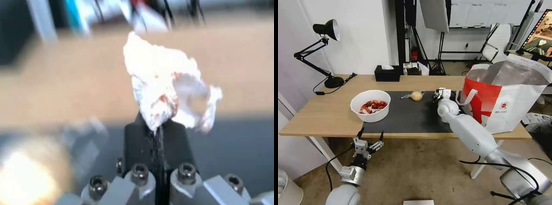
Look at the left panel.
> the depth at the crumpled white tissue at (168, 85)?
0.129 meters.
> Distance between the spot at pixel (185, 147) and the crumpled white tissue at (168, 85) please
0.033 meters.
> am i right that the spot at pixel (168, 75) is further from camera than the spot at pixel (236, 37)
No.
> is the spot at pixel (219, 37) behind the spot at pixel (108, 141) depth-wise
Yes.
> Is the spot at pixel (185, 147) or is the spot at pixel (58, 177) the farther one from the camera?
The spot at pixel (58, 177).
